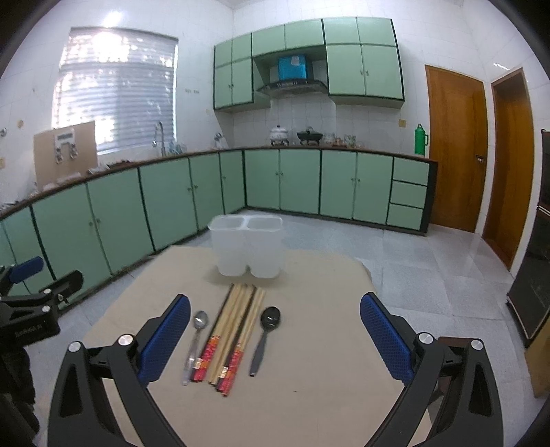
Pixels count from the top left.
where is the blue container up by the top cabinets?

It's sitting on top of the range hood, between the green upper cabinets.

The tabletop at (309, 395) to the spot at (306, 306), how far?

18.1 centimeters

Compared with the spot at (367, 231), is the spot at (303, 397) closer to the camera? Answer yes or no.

Yes

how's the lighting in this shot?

bright, daylight from the window

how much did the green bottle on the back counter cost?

Can't tell, a photo doesn't show what it cost.

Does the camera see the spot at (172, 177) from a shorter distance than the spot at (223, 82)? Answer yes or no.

Yes

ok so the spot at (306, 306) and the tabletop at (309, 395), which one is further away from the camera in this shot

The spot at (306, 306)

